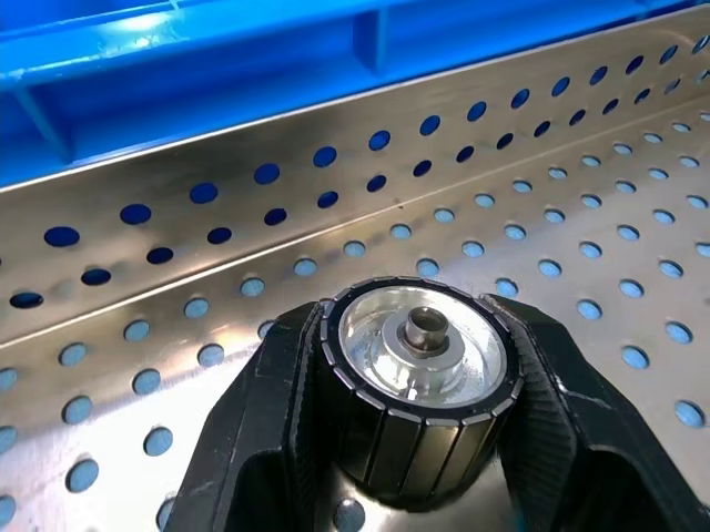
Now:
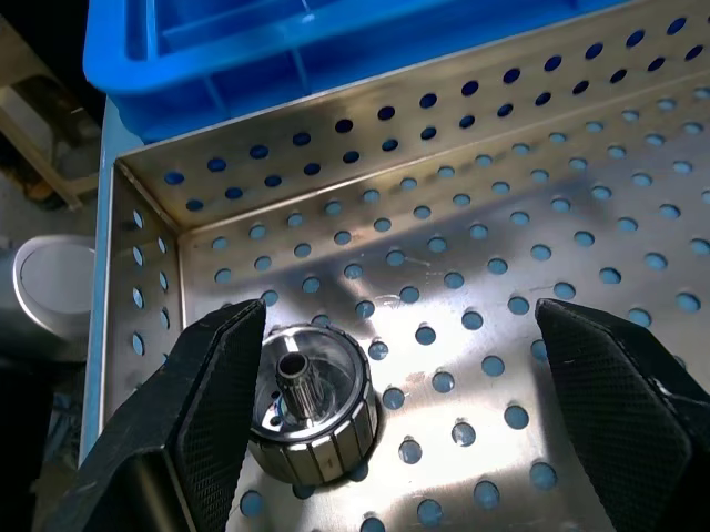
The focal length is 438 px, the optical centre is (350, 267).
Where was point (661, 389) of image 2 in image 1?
on the gripper
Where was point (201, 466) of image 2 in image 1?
on the gripper
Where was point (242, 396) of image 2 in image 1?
on the gripper
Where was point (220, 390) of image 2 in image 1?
on the gripper
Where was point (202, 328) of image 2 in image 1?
on the gripper
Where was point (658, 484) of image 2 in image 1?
on the gripper
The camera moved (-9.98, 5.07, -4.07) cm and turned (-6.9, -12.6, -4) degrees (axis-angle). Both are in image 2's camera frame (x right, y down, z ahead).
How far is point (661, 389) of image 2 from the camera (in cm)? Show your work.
In image 1: it moves with the camera, so can't triangulate
Depth ≈ 6.4 cm
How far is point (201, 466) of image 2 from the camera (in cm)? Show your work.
In image 1: it moves with the camera, so can't triangulate
Depth ≈ 6.3 cm
